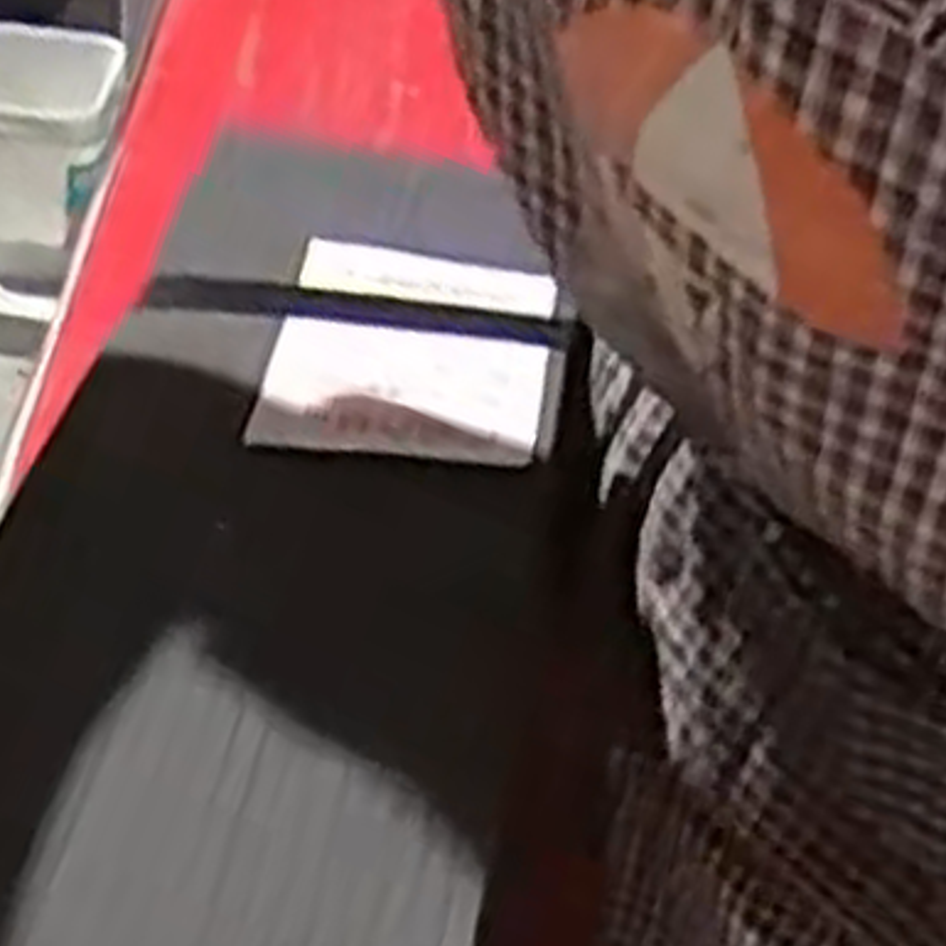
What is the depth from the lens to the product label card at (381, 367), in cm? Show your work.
Edges: (266, 361), (558, 361)
True size across the view ~ 8.3 cm
Apparent size = 558 - 266 = 292 px
Focal length ~ 1780 px
Distance from the camera = focal length * true size / apparent size = 1780 * 8.3 / 292 = 50.6 cm
